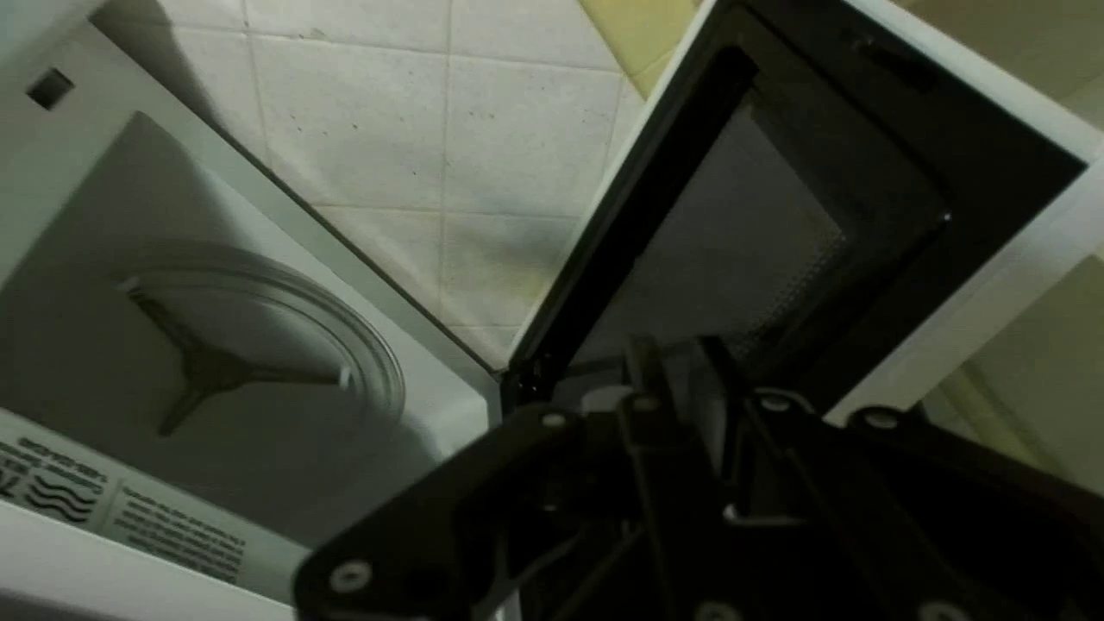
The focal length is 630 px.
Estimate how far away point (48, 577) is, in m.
0.209
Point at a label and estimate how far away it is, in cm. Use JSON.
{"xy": [63, 481], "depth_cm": 20.3}
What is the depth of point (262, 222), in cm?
37.5
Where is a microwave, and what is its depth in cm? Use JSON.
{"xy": [162, 516], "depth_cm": 22.6}
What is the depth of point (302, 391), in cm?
47.1
